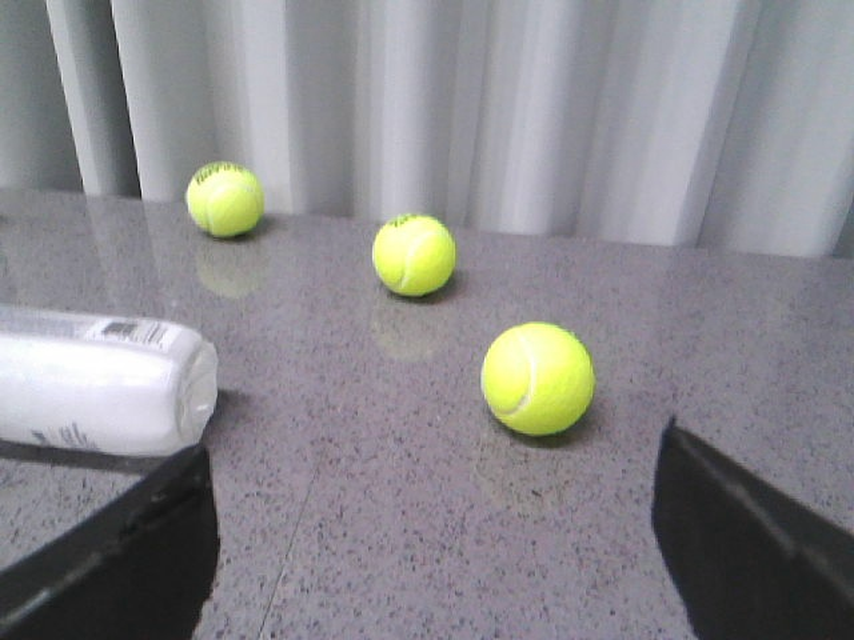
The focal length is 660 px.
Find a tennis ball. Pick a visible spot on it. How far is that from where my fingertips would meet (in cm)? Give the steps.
Where the fingertips would meet: pixel (439, 484), depth ≈ 11.7 cm
Tennis ball: pixel (538, 379), depth ≈ 36.7 cm
Ahead = object depth − fingertip depth = 36.7 − 11.7 = 25.0 cm
Right of the fingertips ≈ 6.2 cm
Down from the fingertips ≈ 1.0 cm
Distance = √(ahead² + right² + down²) = √(25.0² + 6.2² + 1.0²) = 25.8 cm
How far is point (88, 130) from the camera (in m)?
0.671
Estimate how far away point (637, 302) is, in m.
0.559
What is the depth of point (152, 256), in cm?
58.5
